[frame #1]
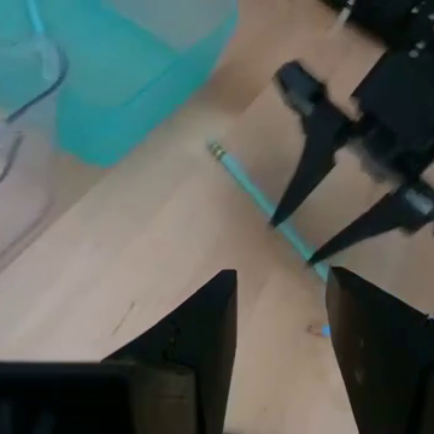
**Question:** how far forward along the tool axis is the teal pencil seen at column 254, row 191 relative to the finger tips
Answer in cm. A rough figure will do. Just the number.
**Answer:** 22

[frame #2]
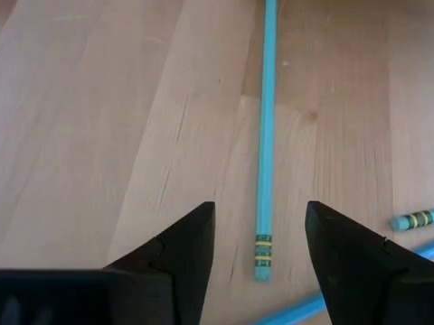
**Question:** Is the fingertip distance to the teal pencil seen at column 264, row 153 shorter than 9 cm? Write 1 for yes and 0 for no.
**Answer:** 1

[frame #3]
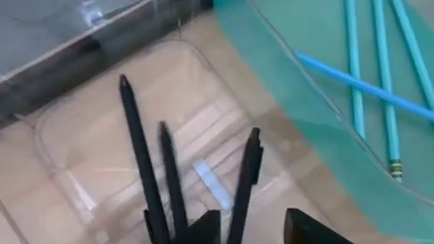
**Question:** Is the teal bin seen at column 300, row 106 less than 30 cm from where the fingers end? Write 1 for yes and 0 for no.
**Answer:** 1

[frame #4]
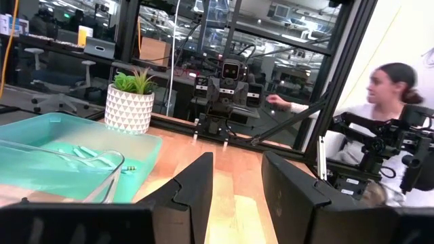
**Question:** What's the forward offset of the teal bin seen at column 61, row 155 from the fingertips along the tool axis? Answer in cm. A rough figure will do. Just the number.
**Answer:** 18

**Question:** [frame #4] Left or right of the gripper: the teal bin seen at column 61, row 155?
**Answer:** left

